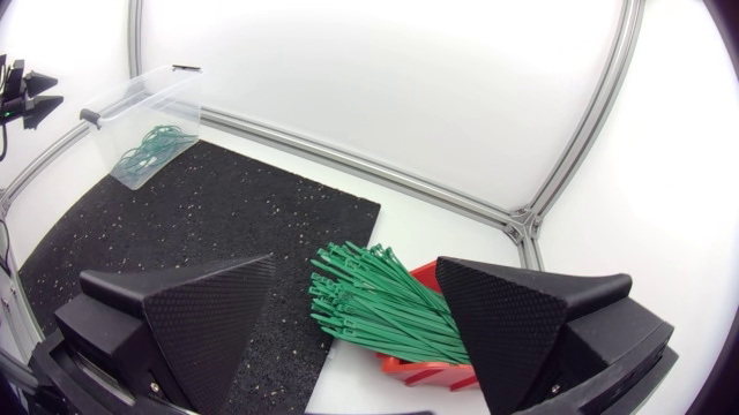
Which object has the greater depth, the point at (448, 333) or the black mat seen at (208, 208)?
black mat seen at (208, 208)

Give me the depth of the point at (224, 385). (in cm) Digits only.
5.9

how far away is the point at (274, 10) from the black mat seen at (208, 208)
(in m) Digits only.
0.448

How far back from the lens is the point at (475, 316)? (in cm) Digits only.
7.1

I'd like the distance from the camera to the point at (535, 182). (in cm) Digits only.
53.2

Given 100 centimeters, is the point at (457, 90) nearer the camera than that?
Yes

